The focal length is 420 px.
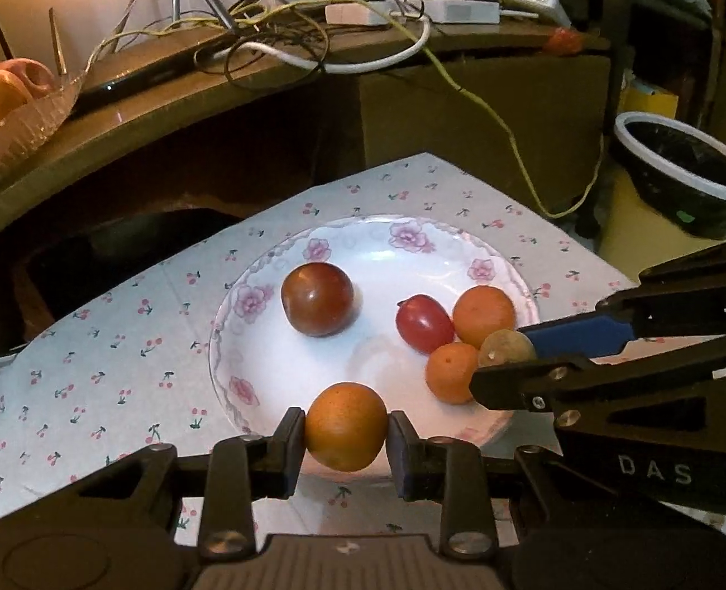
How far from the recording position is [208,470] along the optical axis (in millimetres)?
88

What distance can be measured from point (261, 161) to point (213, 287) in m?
0.19

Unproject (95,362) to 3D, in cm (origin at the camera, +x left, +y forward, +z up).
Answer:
(19.7, 25.8, -4.7)

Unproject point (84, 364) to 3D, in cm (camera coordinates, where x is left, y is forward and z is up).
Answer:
(20.8, 25.7, -4.9)

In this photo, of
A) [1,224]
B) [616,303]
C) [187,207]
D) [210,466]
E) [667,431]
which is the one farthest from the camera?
[187,207]

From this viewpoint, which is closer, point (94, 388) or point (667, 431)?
point (667, 431)

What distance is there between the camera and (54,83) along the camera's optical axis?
10.01 inches

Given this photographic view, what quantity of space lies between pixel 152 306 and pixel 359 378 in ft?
0.58

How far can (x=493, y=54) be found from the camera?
0.40 metres

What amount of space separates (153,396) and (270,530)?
0.387 feet

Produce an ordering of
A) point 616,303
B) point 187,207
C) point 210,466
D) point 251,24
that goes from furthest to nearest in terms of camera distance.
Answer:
point 251,24 > point 187,207 > point 616,303 > point 210,466

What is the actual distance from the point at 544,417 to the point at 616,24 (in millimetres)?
634

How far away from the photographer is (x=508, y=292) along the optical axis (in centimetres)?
23.5

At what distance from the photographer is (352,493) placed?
0.19 metres

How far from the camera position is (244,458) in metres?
0.09

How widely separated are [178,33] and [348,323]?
1.368 ft

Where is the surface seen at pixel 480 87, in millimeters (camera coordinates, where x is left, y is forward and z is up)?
(-127, 397, 224)

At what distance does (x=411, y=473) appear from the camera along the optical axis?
0.10 metres

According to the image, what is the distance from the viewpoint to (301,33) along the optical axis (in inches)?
13.12

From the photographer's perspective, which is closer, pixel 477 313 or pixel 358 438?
pixel 358 438

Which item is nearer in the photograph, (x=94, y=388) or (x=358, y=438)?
(x=358, y=438)

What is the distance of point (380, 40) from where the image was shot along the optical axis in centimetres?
33.8

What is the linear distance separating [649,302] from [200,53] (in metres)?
0.40
